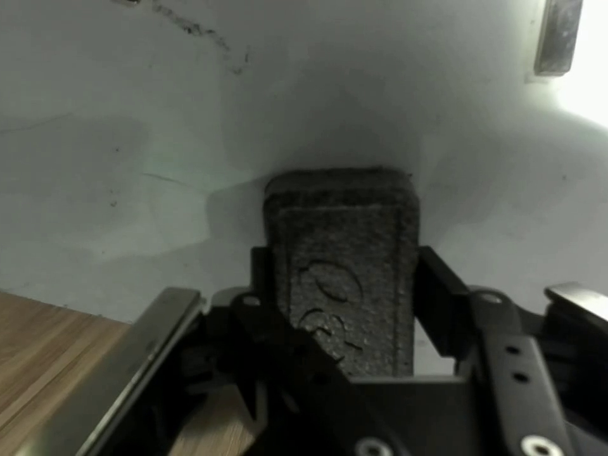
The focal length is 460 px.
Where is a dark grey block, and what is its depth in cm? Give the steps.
Pixel: (341, 213)
Edge pixels: (275, 272), (413, 272)
Size in the image = 413 - 275 = 138 px
Actual size ≈ 4.3 cm
Depth = focal length × actual size / size in the image = 460 × 4.3 / 138 = 14.3 cm
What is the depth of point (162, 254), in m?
0.191
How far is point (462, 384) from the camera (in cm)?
9.6
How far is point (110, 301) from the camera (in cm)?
20.2
